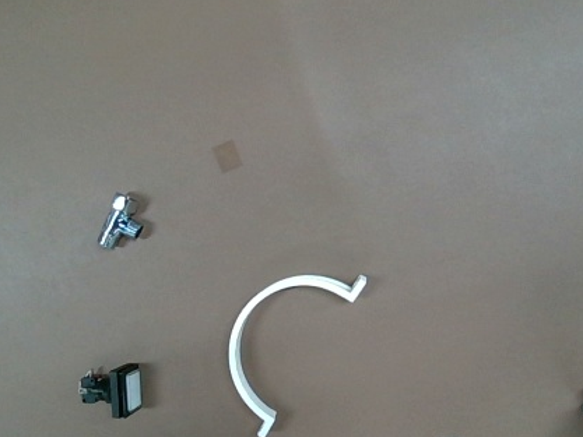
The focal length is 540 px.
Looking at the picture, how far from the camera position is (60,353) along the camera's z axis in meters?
0.588

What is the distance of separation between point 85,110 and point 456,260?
16.54 inches

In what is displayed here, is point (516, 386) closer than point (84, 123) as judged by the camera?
Yes

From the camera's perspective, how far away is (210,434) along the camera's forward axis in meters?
0.574

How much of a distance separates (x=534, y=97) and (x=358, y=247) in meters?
0.238

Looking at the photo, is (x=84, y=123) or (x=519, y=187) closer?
(x=519, y=187)

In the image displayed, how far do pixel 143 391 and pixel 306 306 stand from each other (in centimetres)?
20.0

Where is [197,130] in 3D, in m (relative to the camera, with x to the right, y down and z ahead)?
(-0.098, -0.092, 0.578)

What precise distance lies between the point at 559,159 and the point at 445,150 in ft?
0.387

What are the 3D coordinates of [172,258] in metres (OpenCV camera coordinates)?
(-0.126, 0.044, 0.579)

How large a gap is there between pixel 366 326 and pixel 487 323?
0.411ft

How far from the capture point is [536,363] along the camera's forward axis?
54.7 centimetres

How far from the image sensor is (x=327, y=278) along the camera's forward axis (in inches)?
21.99

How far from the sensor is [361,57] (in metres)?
0.565

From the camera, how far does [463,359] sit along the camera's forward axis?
1.816ft

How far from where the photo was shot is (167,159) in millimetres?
580

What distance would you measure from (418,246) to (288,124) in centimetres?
18.5

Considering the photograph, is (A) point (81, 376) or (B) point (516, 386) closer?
(B) point (516, 386)

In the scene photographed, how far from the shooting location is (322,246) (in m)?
0.566

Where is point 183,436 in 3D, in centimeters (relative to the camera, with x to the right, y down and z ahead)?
(-11.6, 23.5, 57.6)

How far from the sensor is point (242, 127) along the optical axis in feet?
1.883
